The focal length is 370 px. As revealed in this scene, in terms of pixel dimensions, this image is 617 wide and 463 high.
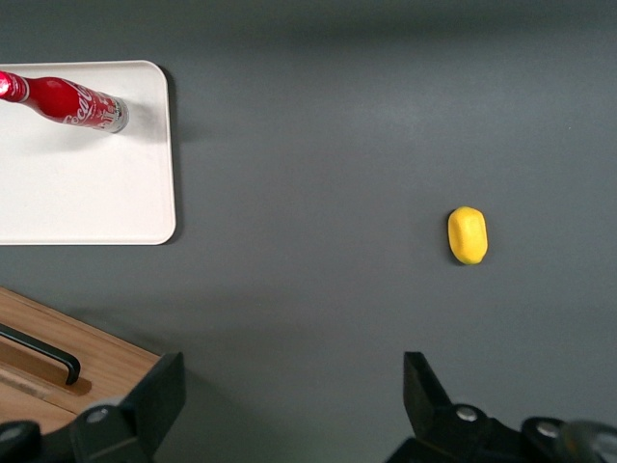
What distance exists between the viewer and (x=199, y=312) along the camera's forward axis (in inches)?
22.82

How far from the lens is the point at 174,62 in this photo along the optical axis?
52.6cm

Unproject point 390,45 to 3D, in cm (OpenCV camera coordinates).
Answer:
(10.9, -26.0, 51.5)

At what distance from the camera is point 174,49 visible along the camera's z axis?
1.717 feet

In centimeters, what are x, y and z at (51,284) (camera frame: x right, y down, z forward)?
(-41.1, 8.2, 57.9)

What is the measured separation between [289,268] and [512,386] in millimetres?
400

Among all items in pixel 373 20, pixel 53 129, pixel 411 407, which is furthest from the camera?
pixel 53 129

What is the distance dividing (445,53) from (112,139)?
0.49m

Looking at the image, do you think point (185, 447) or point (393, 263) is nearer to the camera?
point (393, 263)

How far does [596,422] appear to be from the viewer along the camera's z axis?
58.7cm

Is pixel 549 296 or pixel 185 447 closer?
pixel 549 296

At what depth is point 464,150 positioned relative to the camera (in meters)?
0.53

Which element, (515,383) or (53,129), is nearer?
(53,129)

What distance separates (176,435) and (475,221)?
1.909ft

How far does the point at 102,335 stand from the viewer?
57.8 centimetres

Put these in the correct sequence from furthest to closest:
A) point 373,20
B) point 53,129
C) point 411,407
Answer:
point 53,129
point 373,20
point 411,407

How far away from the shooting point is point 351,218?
1.810 feet

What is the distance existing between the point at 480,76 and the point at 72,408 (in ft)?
2.22

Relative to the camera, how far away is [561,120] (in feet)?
1.72

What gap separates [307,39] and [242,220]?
27.4cm

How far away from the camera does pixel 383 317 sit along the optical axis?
1.879 ft

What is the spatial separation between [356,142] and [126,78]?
0.34m

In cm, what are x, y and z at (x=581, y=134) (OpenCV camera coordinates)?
(38.4, -13.9, 52.6)
